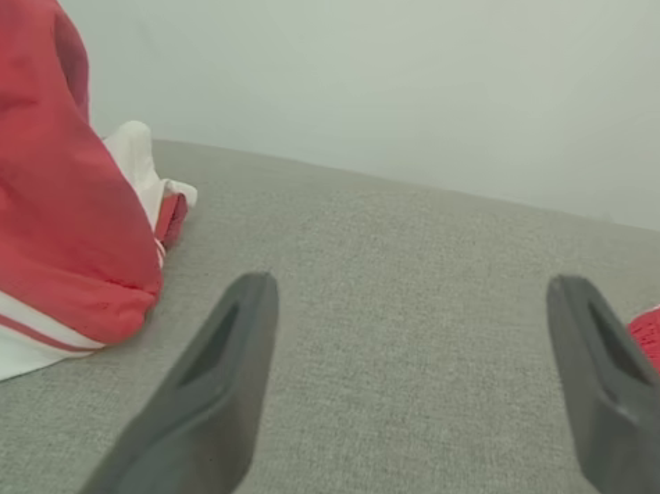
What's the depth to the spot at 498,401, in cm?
27.5 cm
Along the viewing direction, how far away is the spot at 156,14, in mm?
651 mm
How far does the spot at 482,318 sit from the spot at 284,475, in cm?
13.5 cm
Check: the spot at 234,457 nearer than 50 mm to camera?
Nope
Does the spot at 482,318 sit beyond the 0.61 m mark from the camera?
Nope
